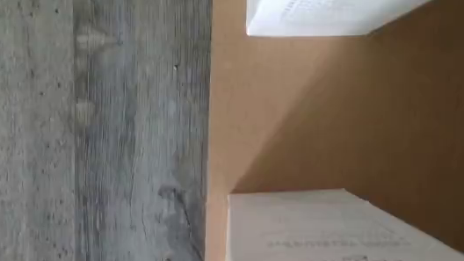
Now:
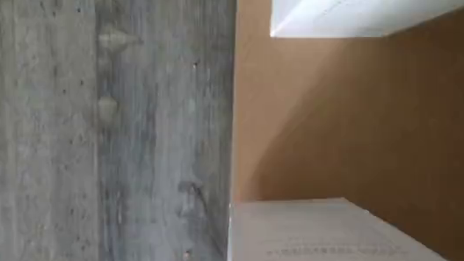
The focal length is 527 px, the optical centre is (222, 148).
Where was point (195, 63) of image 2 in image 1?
[176, 64]
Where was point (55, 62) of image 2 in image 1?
[32, 64]
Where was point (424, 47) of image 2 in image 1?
[407, 46]
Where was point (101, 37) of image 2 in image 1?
[79, 38]
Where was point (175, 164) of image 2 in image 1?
[155, 169]
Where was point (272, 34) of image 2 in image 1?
[248, 33]
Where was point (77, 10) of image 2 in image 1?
[55, 10]
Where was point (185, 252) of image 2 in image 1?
[166, 260]
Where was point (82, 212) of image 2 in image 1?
[59, 218]
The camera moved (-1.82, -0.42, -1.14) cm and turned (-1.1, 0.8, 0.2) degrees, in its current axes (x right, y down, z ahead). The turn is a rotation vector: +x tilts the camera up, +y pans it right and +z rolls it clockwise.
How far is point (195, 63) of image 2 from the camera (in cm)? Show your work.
Match in image 1: (176, 64)
Lens distortion: small
With the camera's turn undone = (176, 64) rotated by (1.1, -0.8, -0.2) degrees = (168, 54)
Parallax in x = 168 - 195 = -27 px
Pixels from centre = 168 - 222 = -54 px
Depth = (focal length × move right - pixels from centre × move ahead) / parallax = (527 × (-1.82) - (-54) × (-1.14)) / (-27) = (-959.14 - 61.56) / (-27) = -1020.7 / (-27) = 37.8 cm
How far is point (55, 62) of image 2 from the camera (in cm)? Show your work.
Match in image 1: (32, 64)
Lens distortion: small
With the camera's turn undone = (32, 64) rotated by (1.1, -0.8, -0.2) degrees = (23, 54)
Parallax in x = 23 - 55 = -32 px
Pixels from centre = 23 - 222 = -199 px
Depth = (focal length × move right - pixels from centre × move ahead) / parallax = (527 × (-1.82) - (-199) × (-1.14)) / (-32) = (-959.14 - 226.86) / (-32) = -1186 / (-32) = 37.1 cm
